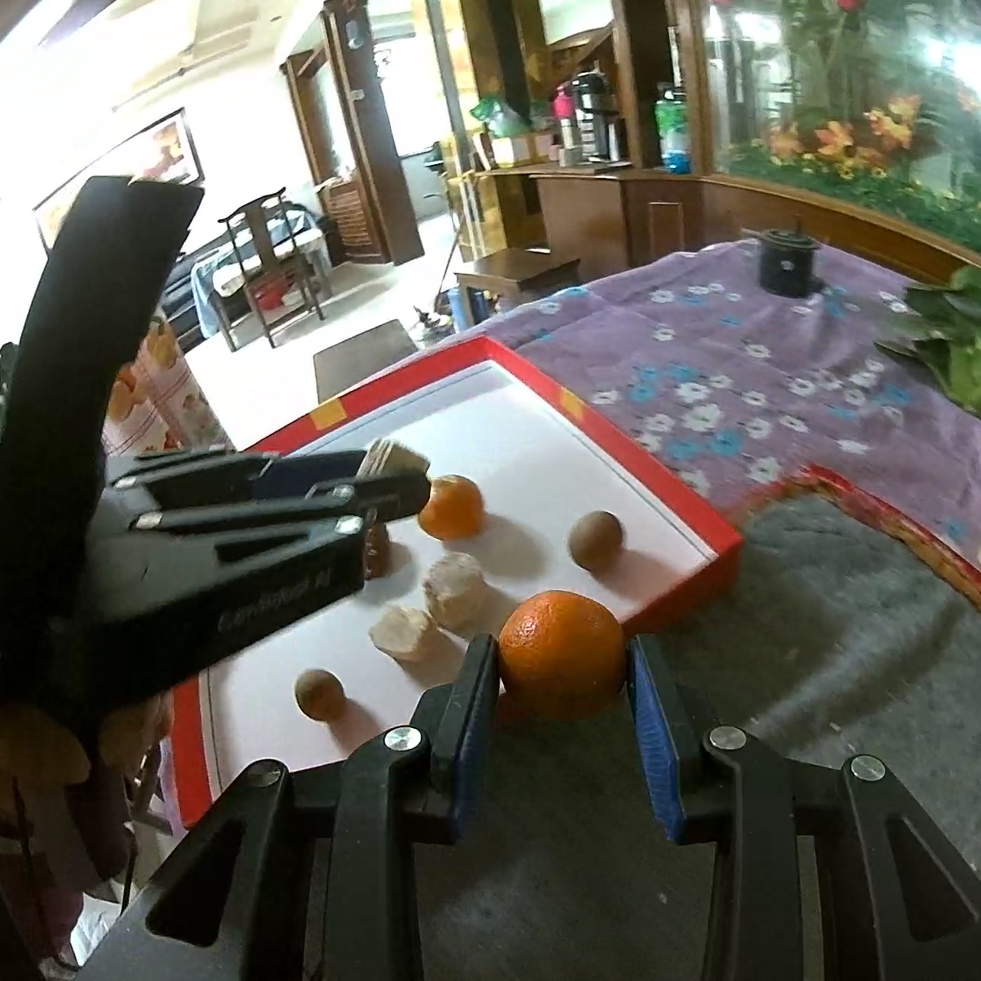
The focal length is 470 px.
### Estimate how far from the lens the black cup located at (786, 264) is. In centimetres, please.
37.7

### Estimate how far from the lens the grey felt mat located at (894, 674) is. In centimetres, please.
15.6

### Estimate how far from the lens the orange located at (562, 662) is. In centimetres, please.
10.7

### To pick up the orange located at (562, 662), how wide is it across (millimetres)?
32

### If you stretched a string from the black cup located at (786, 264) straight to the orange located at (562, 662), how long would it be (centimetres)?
46.2

